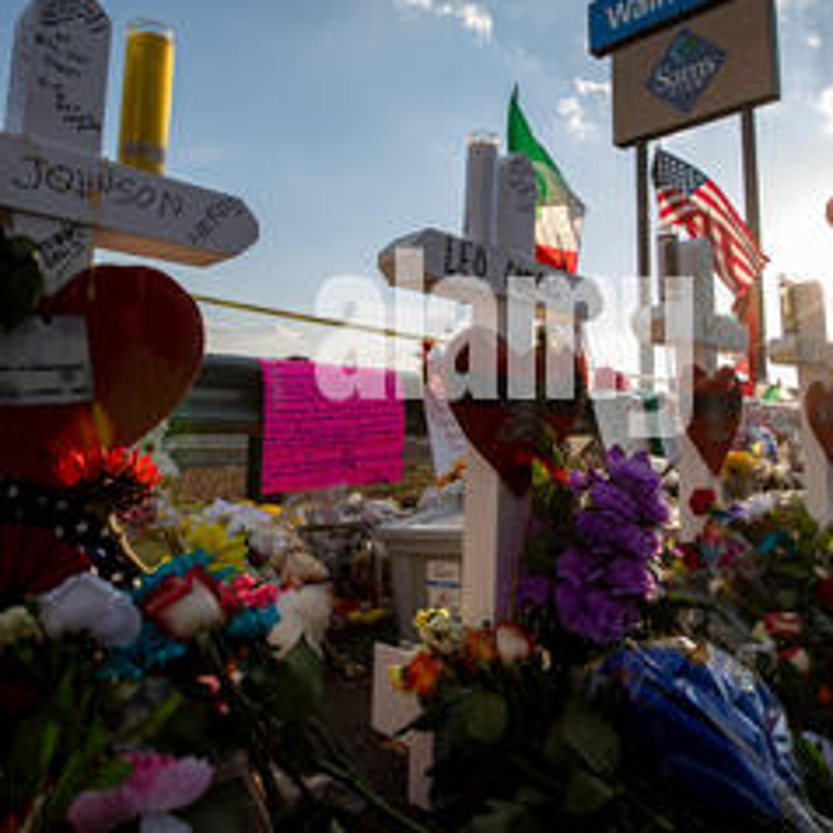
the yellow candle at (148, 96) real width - 6 centimeters
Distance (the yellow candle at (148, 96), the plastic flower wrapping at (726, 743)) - 100 centimeters
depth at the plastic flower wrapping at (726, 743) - 82 centimeters
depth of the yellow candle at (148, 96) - 94 centimeters
